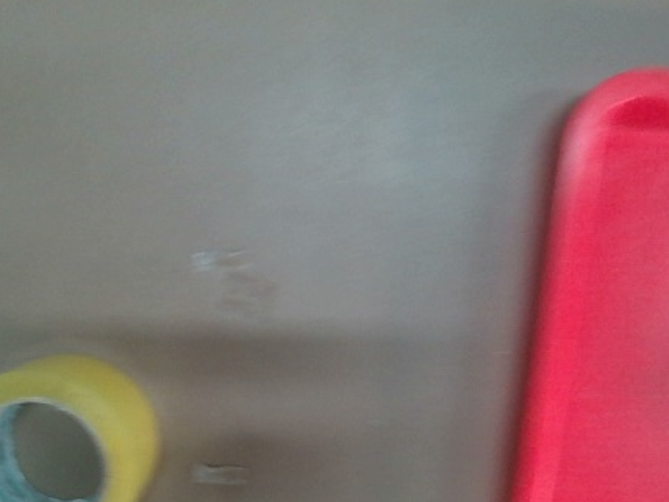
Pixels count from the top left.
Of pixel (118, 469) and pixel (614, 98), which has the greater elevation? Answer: pixel (118, 469)
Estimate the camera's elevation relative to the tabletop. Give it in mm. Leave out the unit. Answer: 352
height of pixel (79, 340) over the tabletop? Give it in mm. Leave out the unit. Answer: 0
